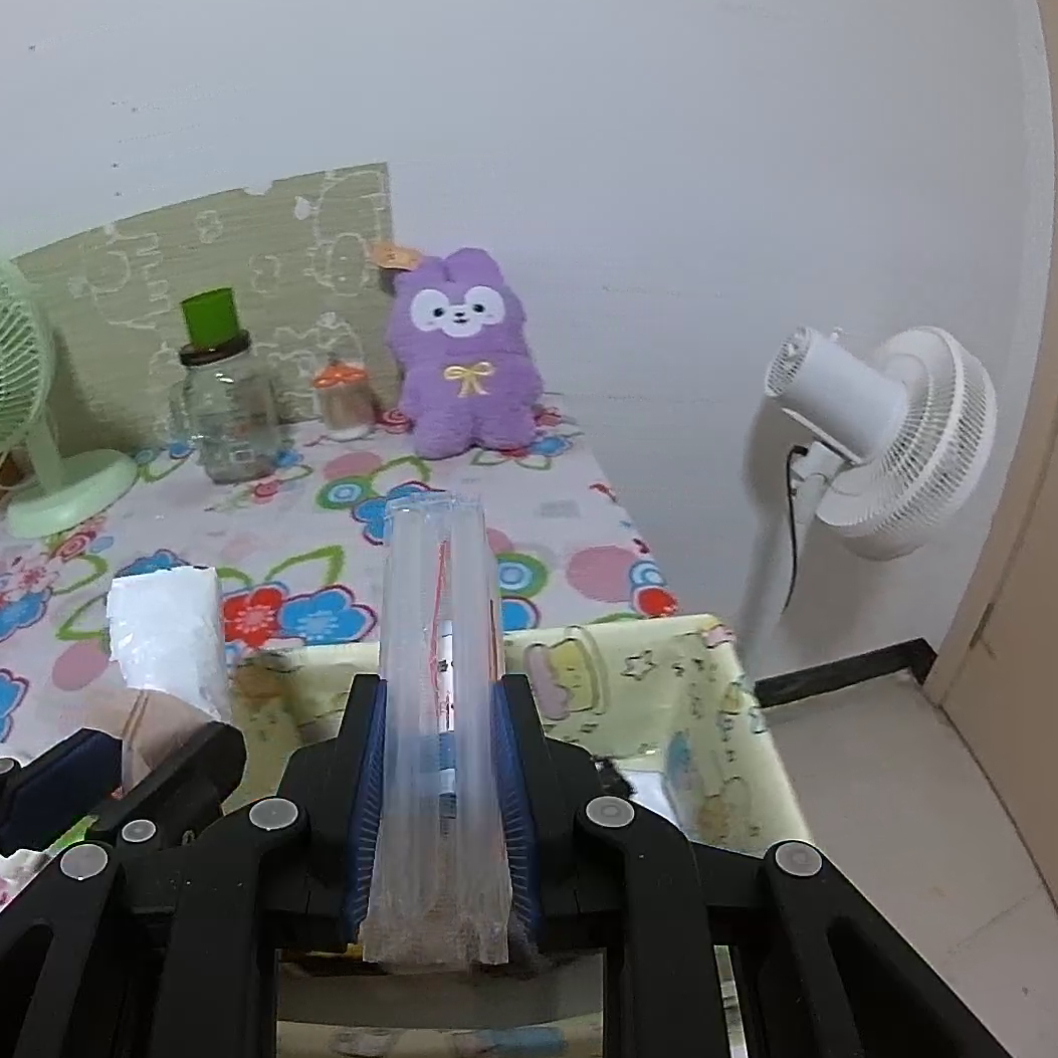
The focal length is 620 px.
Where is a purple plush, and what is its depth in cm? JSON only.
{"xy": [455, 333], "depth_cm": 56.2}
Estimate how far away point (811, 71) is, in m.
0.481
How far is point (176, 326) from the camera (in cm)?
64.2
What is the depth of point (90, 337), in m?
0.634
